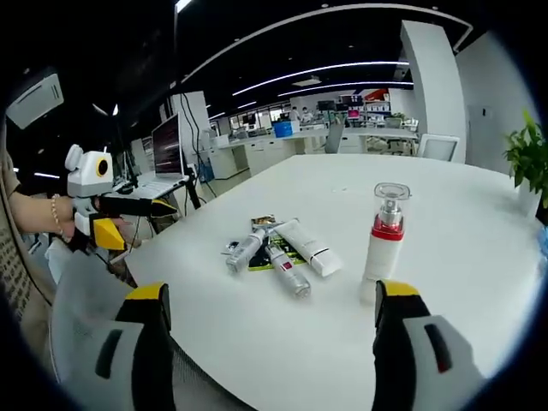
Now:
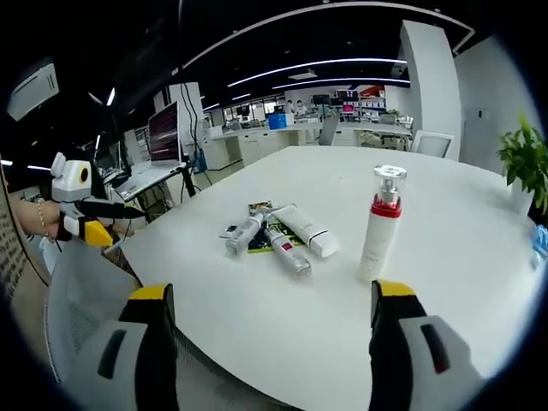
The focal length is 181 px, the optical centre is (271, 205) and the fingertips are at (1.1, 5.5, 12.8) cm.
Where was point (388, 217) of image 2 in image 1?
[389, 240]
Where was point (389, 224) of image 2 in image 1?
[390, 247]
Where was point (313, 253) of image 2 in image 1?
[314, 271]
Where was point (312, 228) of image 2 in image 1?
[313, 245]
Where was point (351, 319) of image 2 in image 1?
[350, 341]
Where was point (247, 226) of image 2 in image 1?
[247, 243]
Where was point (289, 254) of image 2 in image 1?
[289, 273]
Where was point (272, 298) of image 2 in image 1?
[271, 318]
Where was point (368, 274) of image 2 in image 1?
[369, 295]
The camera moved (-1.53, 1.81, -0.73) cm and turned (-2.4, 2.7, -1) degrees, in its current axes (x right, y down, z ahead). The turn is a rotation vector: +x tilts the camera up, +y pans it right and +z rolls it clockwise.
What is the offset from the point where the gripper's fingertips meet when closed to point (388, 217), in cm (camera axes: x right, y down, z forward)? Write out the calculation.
Match in image 1: (389, 240)
Lens distortion: too large to triangulate
Depth by eye ≈ 16.7 cm
Right of the camera ≈ 12.7 cm
Down from the camera ≈ 1.4 cm
Offset = (right, down, depth) − fingertips = (12.7, 1.4, 16.7) − (1.1, 5.5, 12.8) = (11.6, -4.1, 3.9) cm
Is that point where the fingertips would close? no
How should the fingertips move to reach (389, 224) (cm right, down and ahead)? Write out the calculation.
Match in image 1: (390, 247)
Lens distortion: too large to triangulate
Depth by eye ≈ 17.0 cm
Right of the camera ≈ 13.1 cm
Down from the camera ≈ 2.2 cm
Offset = (right, down, depth) − fingertips = (13.1, 2.2, 17.0) − (1.1, 5.5, 12.8) = (12.0, -3.3, 4.2) cm
Is that point where the fingertips would close? no
